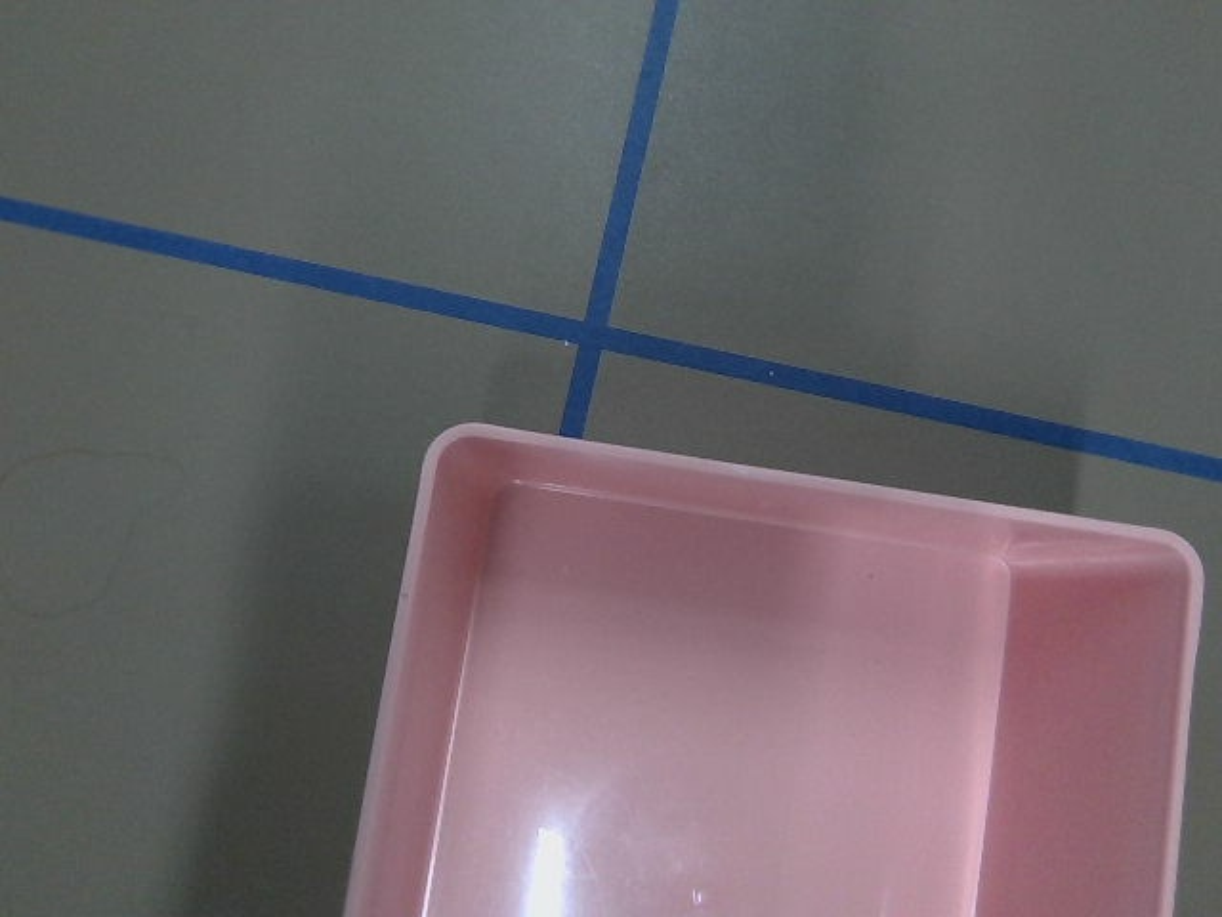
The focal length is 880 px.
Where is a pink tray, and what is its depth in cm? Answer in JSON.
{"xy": [694, 686], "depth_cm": 36.0}
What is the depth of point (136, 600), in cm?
36.4
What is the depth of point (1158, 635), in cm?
28.9
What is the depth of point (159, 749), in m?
0.359
